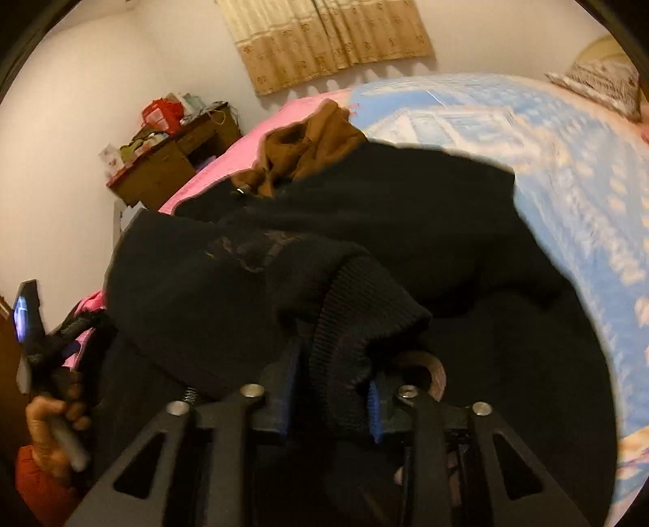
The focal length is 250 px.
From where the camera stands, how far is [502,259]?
11.6 cm

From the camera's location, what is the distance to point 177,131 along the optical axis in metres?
1.360

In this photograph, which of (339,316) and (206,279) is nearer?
(339,316)

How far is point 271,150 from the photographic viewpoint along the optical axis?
1.082 feet

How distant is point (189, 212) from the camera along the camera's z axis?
327 millimetres

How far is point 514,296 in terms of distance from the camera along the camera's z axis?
0.107 metres

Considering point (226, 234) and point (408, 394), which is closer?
point (408, 394)

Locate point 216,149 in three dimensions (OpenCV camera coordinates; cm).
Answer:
(-91.5, -98.6, 183.6)

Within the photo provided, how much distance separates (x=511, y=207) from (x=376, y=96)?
28.04 inches

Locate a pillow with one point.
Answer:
[597,81]

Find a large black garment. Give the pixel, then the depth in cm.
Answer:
(365,227), 16.7 cm

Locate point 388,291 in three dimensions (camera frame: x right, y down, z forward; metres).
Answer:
(0.027, 0.012, 0.104)

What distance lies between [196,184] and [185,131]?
1.376m

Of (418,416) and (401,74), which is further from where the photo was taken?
(401,74)

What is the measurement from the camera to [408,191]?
0.604 ft

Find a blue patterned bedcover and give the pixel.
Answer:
[548, 170]

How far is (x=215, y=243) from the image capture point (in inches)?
6.91

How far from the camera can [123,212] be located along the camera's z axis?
1.379 m

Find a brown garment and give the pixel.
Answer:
(309, 142)

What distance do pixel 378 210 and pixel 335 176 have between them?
8.2 centimetres
